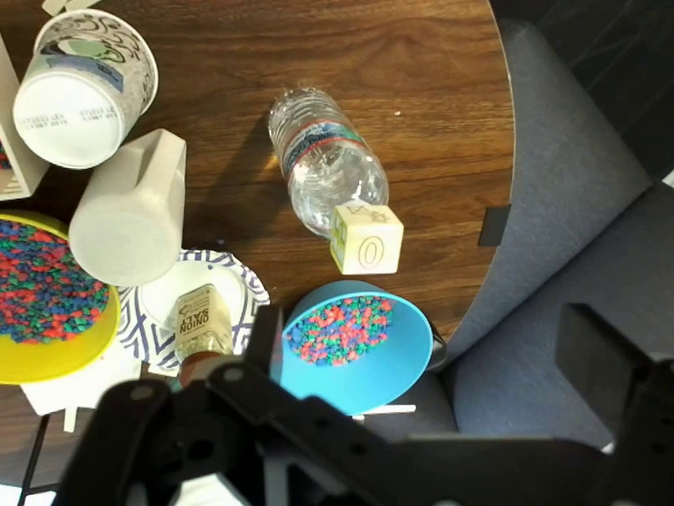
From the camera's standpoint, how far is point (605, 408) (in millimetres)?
134

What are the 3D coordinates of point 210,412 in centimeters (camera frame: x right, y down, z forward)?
(-2.8, 3.5, 11.1)

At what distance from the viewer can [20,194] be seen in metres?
0.38

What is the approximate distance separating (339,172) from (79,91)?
0.525ft

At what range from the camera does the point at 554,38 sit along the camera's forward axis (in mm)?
1565

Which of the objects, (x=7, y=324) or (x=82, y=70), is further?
(x=7, y=324)

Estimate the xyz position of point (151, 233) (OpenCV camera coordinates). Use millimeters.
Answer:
(-135, -14, 373)

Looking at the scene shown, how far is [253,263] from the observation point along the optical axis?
0.53 meters

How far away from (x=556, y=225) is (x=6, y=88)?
4.665 ft

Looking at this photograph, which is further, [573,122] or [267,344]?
[573,122]

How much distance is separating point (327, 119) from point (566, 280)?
141.2 cm

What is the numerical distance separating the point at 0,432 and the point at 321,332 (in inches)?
15.39

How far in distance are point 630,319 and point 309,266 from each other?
115.9cm

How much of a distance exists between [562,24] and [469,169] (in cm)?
130.3

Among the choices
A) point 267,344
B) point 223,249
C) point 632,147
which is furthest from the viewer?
point 632,147

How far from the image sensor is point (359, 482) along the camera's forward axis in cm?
7.7

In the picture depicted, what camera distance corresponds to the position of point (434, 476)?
0.08 metres

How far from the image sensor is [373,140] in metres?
0.49

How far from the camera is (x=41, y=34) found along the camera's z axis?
1.229 ft

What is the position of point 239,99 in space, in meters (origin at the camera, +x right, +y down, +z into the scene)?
(-0.084, -0.131, 0.438)

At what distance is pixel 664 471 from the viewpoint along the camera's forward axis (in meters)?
0.08

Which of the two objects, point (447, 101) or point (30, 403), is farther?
point (30, 403)

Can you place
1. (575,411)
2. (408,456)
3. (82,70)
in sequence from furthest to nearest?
(575,411) > (82,70) > (408,456)
